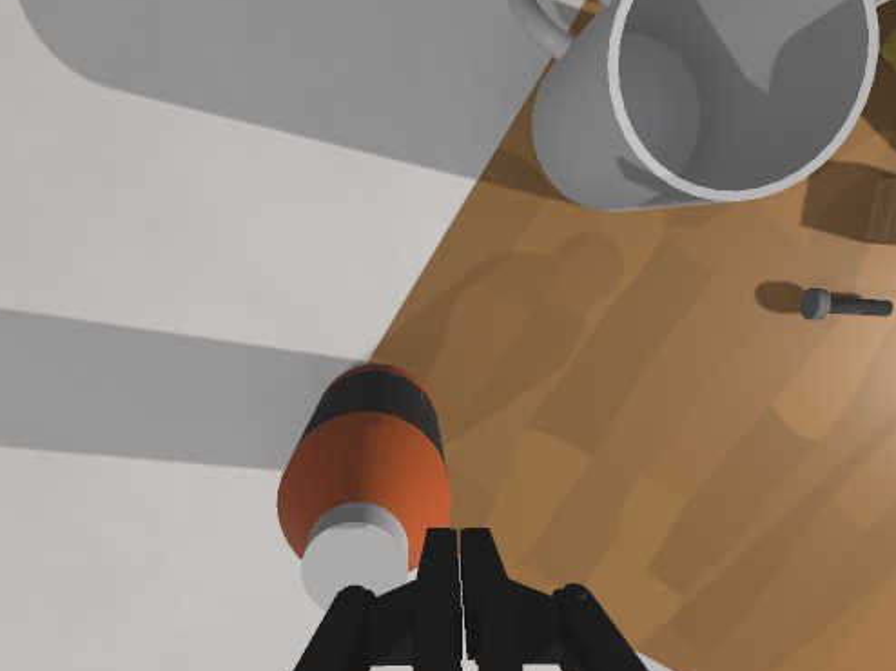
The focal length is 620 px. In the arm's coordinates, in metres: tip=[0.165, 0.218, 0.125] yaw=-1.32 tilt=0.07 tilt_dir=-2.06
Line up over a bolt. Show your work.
Bolt: at (840, 305)
Spot straight below the gripper: (432, 394)
Error right in the image ≈ 0.195 m
Error up in the image ≈ 0.043 m
Image right, in the arm's axes = (cos(yaw), sin(yaw)) = (cos(-1.32), sin(-1.32)) = (0.248, -0.969)
Image up, in the arm's axes = (-sin(yaw), cos(yaw)) = (0.969, 0.248)
Move = error right * image right + error up * image up = 0.195 * (0.248, -0.969) + 0.043 * (0.969, 0.248) = (0.090, -0.178) m
New position = tip + move = (0.165, 0.218) + (0.090, -0.178) = (0.255, 0.040) m
Distance to move = sqrt(0.090^2 + (-0.178)^2) = 0.199 m
Lined up before moving (within 0.02 m)? 0.199 >= 0.02, so no
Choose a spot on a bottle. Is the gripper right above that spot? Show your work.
Bottle: at (365, 483)
Spot straight below the gripper: (432, 394)
Error right in the image ≈ -0.026 m
Error up in the image ≈ 0.004 m
Image right, in the arm's axes = (cos(yaw), sin(yaw)) = (cos(-1.32), sin(-1.32)) = (0.248, -0.969)
Image up, in the arm's axes = (-sin(yaw), cos(yaw)) = (0.969, 0.248)
Move = error right * image right + error up * image up = -0.026 * (0.248, -0.969) + 0.004 * (0.969, 0.248) = (-0.003, 0.026) m
New position = tip + move = (0.165, 0.218) + (-0.003, 0.026) = (0.162, 0.244) m
Distance to move = sqrt((-0.003)^2 + 0.026^2) = 0.026 m
Lined up (within 0.02 m)? 0.026 >= 0.02, so no
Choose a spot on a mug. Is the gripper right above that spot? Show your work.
Mug: at (699, 64)
Spot straight below the gripper: (432, 394)
Error right in the image ≈ 0.115 m
Error up in the image ≈ 0.149 m
Image right, in the arm's axes = (cos(yaw), sin(yaw)) = (cos(-1.32), sin(-1.32)) = (0.248, -0.969)
Image up, in the arm's axes = (-sin(yaw), cos(yaw)) = (0.969, 0.248)
Move = error right * image right + error up * image up = 0.115 * (0.248, -0.969) + 0.149 * (0.969, 0.248) = (0.173, -0.074) m
New position = tip + move = (0.165, 0.218) + (0.173, -0.074) = (0.338, 0.144) m
Distance to move = sqrt(0.173^2 + (-0.074)^2) = 0.188 m
Lined up (within 0.02 m)? 0.188 >= 0.02, so no
